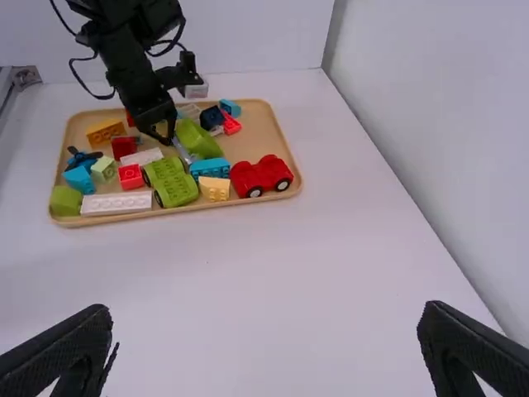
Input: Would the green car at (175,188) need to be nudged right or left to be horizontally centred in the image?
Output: right
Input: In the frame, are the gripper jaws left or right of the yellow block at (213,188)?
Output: right
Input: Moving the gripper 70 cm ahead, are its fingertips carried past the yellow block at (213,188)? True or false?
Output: true
